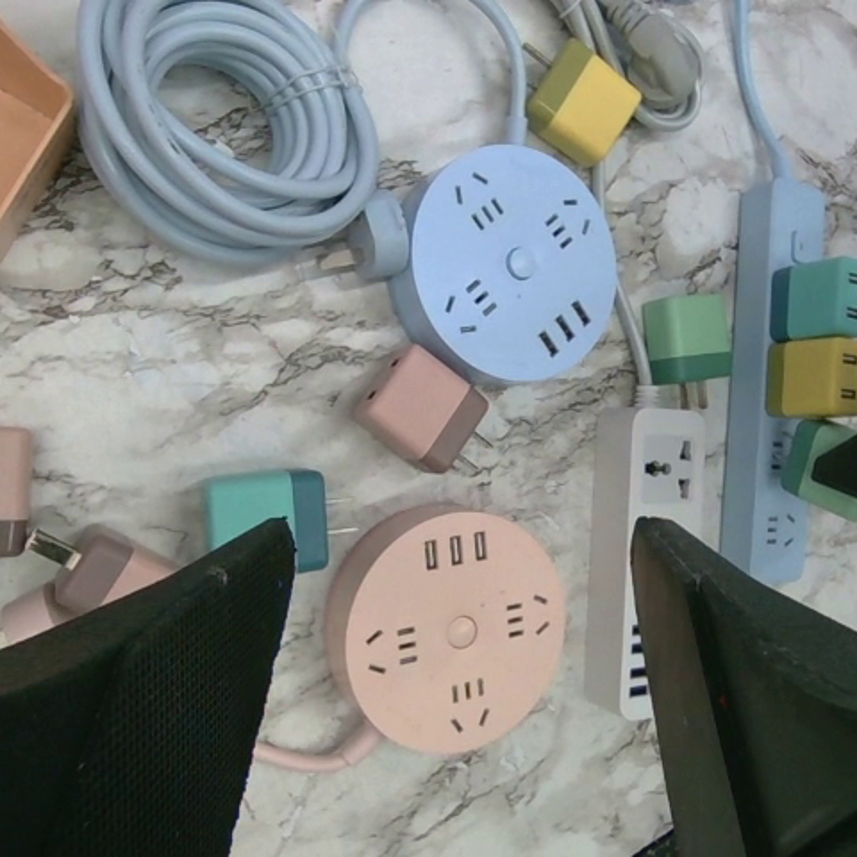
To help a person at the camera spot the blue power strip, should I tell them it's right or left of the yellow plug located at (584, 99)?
right
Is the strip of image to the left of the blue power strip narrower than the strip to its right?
no
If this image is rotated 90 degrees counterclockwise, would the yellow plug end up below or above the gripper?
above
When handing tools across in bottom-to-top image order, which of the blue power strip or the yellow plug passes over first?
the blue power strip
